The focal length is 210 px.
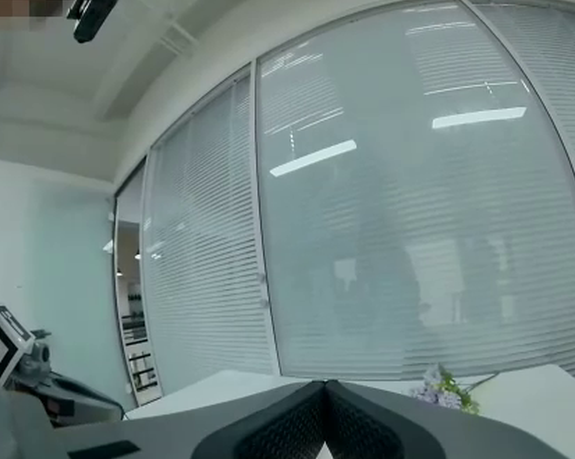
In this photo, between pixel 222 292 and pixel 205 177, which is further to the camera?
pixel 205 177

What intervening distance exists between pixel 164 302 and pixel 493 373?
4.967 feet

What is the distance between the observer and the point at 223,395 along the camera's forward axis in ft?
1.77

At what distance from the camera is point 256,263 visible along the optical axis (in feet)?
2.62

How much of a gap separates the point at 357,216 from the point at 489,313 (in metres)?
0.47

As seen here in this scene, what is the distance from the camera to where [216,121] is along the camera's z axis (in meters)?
1.17

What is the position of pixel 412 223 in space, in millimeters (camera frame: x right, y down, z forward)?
(345, -30, 527)

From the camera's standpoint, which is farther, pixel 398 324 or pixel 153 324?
pixel 153 324

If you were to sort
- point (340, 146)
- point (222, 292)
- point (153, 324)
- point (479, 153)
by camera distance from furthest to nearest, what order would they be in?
point (153, 324)
point (222, 292)
point (340, 146)
point (479, 153)

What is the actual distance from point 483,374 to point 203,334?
1.10 metres

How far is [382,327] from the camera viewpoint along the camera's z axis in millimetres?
510

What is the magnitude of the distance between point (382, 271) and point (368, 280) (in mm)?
48

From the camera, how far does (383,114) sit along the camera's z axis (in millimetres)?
641

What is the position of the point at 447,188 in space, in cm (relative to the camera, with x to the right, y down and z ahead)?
(43.5, -13.7, 49.1)

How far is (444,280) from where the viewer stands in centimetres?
44.7

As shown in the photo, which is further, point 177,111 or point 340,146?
point 177,111

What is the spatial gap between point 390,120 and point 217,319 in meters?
1.01

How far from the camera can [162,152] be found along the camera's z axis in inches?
58.90

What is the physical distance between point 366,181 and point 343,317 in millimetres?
430

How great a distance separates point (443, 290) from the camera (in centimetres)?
44.3

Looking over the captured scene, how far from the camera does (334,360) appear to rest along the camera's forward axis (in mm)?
563

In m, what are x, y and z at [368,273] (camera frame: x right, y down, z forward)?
(0.232, 0.123, 0.568)

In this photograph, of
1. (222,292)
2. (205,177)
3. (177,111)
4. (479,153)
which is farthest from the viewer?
(177,111)
